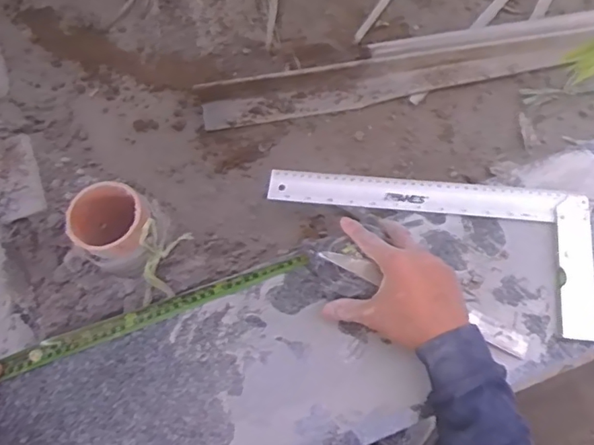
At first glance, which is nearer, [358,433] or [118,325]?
[358,433]

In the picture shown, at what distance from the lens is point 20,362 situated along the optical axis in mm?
566

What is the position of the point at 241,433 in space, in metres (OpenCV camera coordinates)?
(-0.054, 0.209, 0.522)

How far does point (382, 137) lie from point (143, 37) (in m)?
0.417

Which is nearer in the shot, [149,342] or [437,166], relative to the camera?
[149,342]

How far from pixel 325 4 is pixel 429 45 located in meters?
0.162

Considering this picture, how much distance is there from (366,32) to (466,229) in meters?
0.349

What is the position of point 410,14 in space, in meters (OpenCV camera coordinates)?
(0.173, -0.317, 0.792)

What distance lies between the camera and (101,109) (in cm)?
80.6

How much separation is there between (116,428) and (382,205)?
36.4 centimetres

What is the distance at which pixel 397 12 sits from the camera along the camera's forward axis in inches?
29.86

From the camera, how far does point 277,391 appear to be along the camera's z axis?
1.755ft

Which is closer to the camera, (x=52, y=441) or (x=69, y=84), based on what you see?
(x=52, y=441)

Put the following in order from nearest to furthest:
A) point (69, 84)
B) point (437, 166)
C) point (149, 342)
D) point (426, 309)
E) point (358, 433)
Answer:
point (426, 309) < point (358, 433) < point (149, 342) < point (437, 166) < point (69, 84)

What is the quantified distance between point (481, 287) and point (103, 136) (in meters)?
0.566

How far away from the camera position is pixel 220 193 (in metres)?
0.735

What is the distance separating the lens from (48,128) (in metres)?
0.785

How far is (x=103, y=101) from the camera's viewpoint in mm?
811

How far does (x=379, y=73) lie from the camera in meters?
0.737

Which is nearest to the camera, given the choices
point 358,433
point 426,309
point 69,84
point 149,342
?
point 426,309

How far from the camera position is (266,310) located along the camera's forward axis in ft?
1.854

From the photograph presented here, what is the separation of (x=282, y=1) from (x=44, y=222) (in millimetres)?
447

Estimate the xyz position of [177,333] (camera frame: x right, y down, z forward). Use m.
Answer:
(-0.127, 0.118, 0.563)
